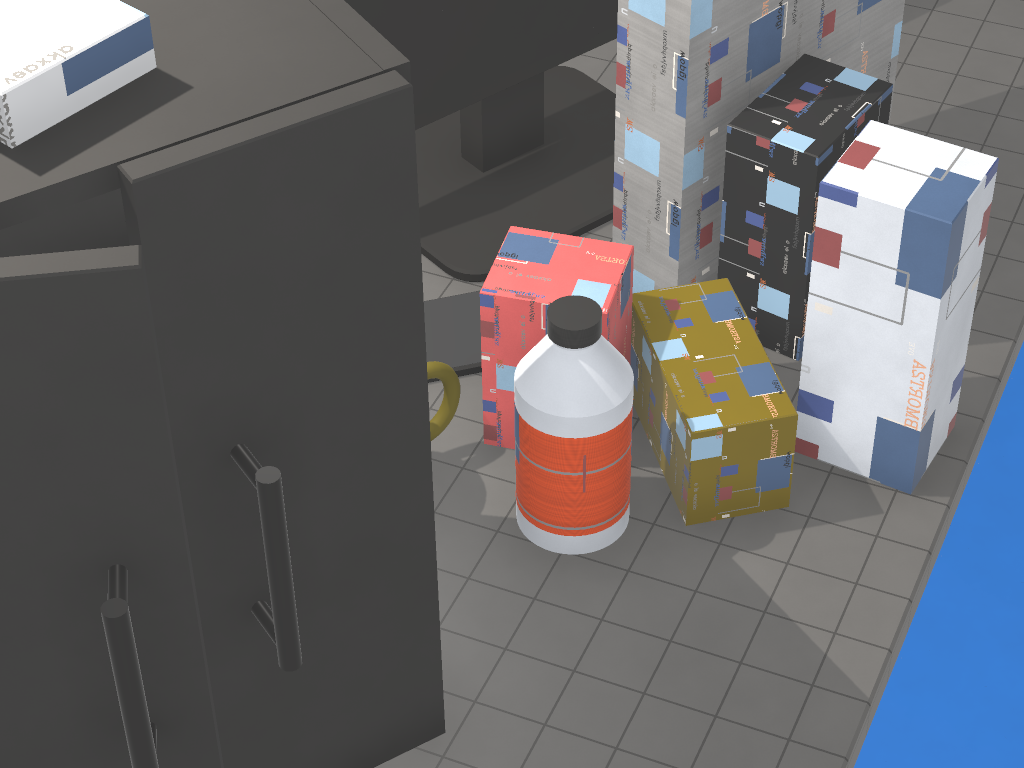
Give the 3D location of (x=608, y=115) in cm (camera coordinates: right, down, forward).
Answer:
(7.0, -19.4, 156.1)

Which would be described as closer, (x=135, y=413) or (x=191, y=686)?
(x=135, y=413)

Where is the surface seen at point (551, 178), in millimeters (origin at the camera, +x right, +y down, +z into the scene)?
(27, -143, 1504)

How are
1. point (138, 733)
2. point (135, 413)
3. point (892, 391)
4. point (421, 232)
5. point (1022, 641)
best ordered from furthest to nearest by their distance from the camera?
point (1022, 641), point (421, 232), point (892, 391), point (138, 733), point (135, 413)

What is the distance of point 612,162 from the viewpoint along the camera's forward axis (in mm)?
1518

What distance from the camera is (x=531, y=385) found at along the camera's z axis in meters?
1.183

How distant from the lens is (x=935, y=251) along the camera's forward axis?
116.1 centimetres

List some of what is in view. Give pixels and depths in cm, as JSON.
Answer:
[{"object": "bottle", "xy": [573, 433], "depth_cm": 118.2}]

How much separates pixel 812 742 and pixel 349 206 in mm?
424

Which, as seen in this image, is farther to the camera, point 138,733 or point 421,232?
point 421,232

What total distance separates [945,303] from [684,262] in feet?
0.737

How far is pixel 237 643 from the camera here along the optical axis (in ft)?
3.319

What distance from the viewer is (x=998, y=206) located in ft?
4.889

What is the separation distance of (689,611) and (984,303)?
0.341 meters

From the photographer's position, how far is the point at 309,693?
106.2cm

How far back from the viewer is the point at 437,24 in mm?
1391

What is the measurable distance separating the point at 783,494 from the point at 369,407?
0.372 metres

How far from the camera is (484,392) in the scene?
128.7 centimetres
